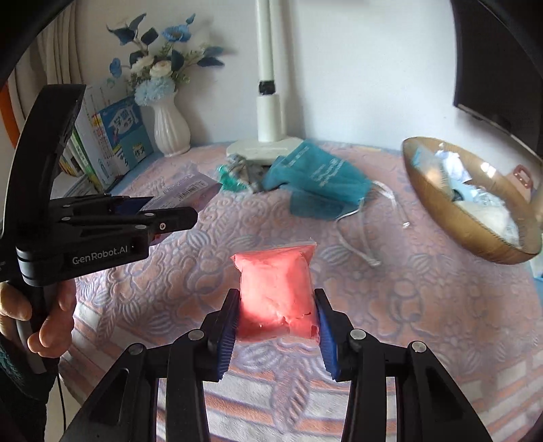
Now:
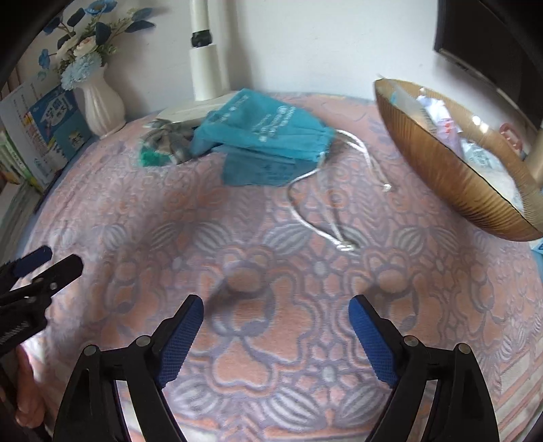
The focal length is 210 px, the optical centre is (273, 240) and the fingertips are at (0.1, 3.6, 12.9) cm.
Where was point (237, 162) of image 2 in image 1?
[300, 199]
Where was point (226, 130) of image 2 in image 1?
[293, 173]
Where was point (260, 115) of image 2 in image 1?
[318, 164]
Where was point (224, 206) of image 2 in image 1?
[292, 229]
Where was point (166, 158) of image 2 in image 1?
[243, 187]
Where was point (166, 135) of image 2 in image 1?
[245, 169]
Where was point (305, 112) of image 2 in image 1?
[350, 165]
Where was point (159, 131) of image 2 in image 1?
[239, 165]
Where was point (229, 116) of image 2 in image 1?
[295, 162]
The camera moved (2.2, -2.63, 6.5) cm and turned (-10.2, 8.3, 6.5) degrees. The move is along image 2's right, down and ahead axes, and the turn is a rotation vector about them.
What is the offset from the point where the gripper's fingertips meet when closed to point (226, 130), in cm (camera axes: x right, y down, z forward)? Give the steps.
Same point in image 1: (293, 173)
Lens distortion: too large to triangulate
Depth by eye ≈ 16.9 cm
Right of the camera ≈ -4.3 cm
Down from the camera ≈ -10.0 cm
From the fingertips = (right, down, depth) - fingertips = (-4.3, -10.0, 16.9) - (0.1, 3.6, 12.9) = (-4.4, -13.6, 4.0) cm
Between the fingers? no
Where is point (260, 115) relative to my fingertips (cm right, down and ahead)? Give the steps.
Same point in image 1: (318, 164)
Lens distortion: too large to triangulate
Depth by eye ≈ 19.2 cm
Right of the camera ≈ -1.3 cm
Down from the camera ≈ -13.1 cm
From the fingertips = (right, down, depth) - fingertips = (-1.3, -13.1, 19.2) - (0.1, 3.6, 12.9) = (-1.4, -16.7, 6.3) cm
Between the fingers? no
